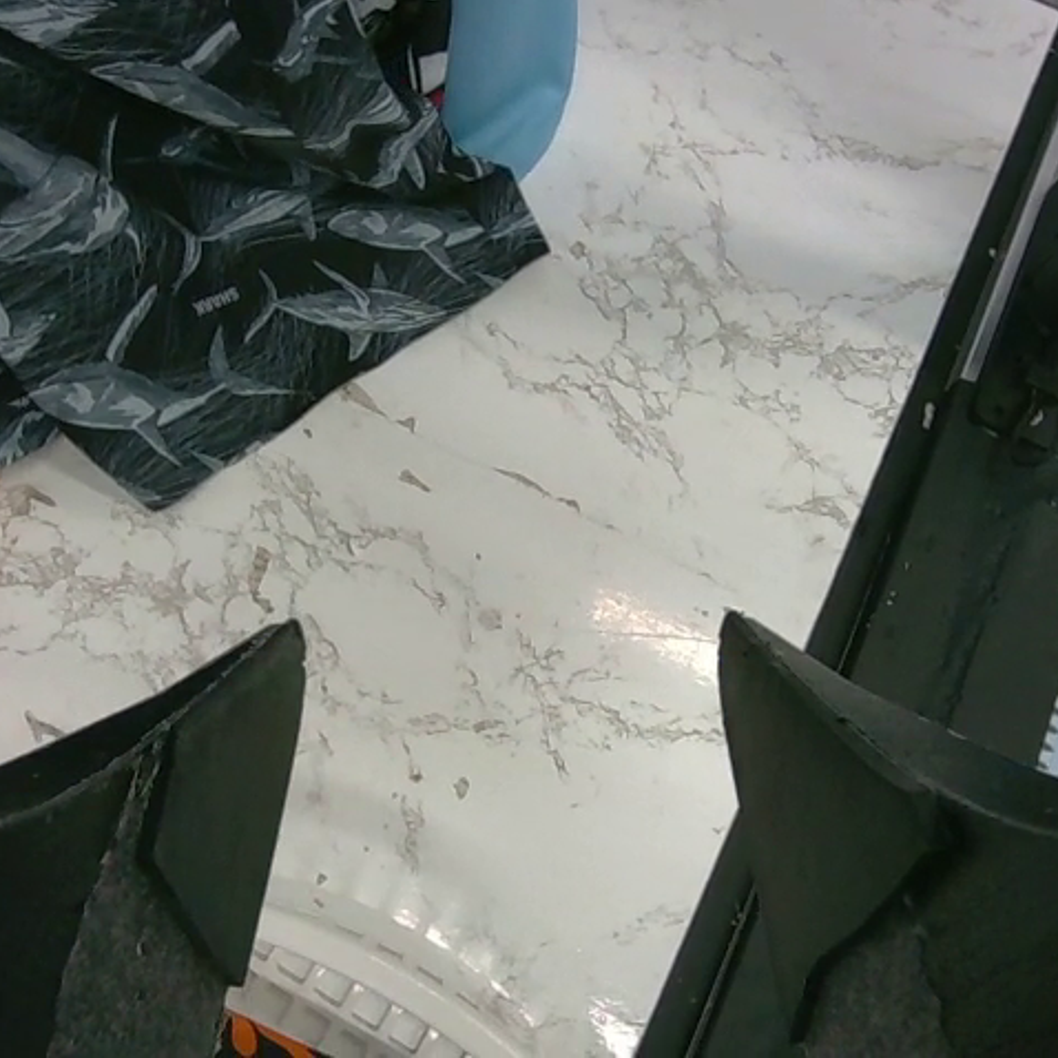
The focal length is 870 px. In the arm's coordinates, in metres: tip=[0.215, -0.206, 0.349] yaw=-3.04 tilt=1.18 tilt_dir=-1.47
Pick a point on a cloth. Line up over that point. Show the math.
Cloth: pixel (209, 218)
Spot straight below the gripper: (514, 751)
Error right in the image ≈ -0.178 m
Error up in the image ≈ 0.299 m
Image right, in the arm's axes = (cos(yaw), sin(yaw)) = (cos(-3.04), sin(-3.04)) = (-0.995, -0.101)
Image up, in the arm's axes = (-sin(yaw), cos(yaw)) = (0.101, -0.995)
Move = error right × image right + error up × image up = -0.178 × (-0.995, -0.101) + 0.299 × (0.101, -0.995) = (0.207, -0.280) m
Target = tip + move = (0.215, -0.206) + (0.207, -0.280) = (0.422, -0.486) m
Length of the move = √(0.207² + (-0.280)²) = 0.348 m
Lined up to begin with (within 0.02 m)? 0.348 ≥ 0.02, so no
